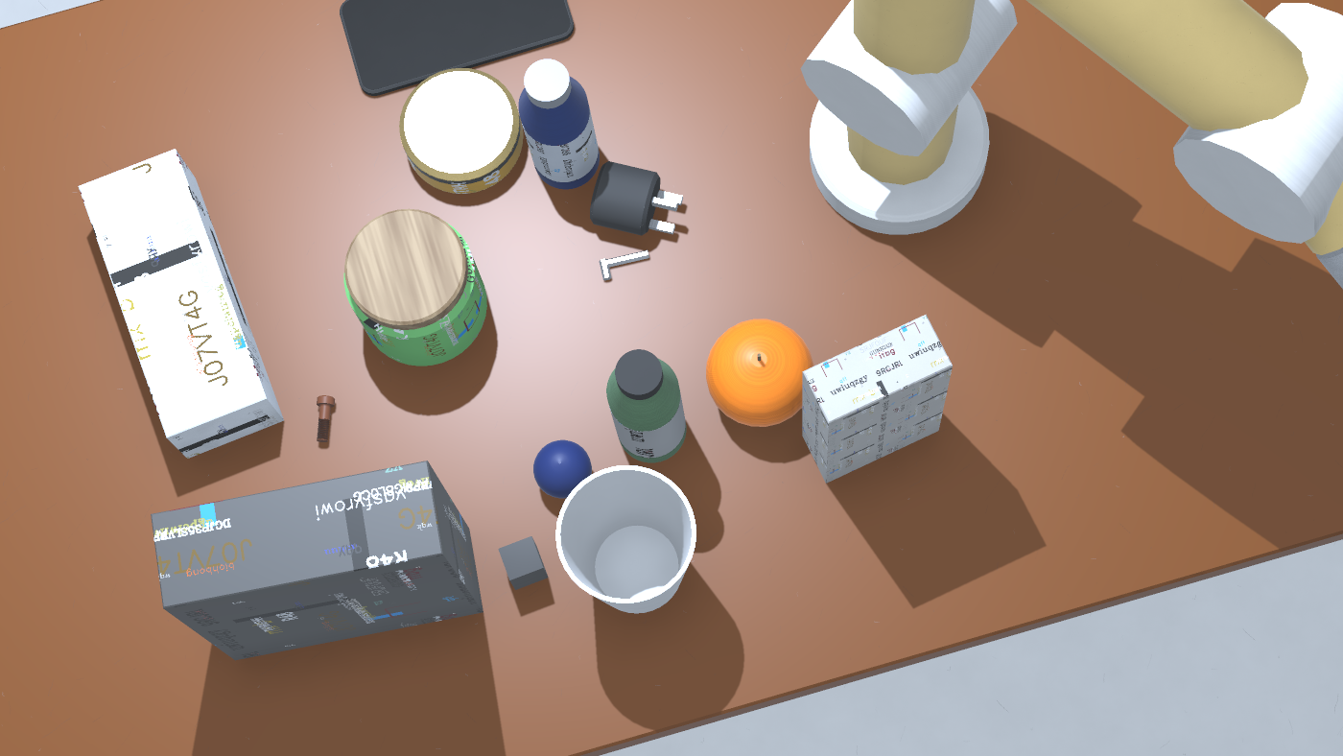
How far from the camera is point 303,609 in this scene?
1.58 metres

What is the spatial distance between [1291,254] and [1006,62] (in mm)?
242

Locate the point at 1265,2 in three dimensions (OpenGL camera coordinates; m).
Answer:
(0.425, 0.269, -1.784)

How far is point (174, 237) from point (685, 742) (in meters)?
1.03

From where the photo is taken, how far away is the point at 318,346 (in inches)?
68.94

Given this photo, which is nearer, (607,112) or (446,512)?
(446,512)

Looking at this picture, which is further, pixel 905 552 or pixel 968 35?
pixel 905 552

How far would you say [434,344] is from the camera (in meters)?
1.70

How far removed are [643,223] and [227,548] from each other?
15.52 inches

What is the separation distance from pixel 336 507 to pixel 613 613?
0.26 meters

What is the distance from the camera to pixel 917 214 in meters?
1.72

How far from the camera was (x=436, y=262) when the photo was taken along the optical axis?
5.454 feet

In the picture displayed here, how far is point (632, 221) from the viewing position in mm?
1730

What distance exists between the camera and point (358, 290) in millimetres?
1660

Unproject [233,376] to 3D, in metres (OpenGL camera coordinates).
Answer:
(-0.296, 0.001, -1.685)

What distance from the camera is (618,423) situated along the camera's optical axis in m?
1.64

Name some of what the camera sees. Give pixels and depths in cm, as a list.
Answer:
- bottle (558, 126): 166.6 cm
- cup (626, 537): 169.9 cm

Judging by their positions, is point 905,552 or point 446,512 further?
point 905,552
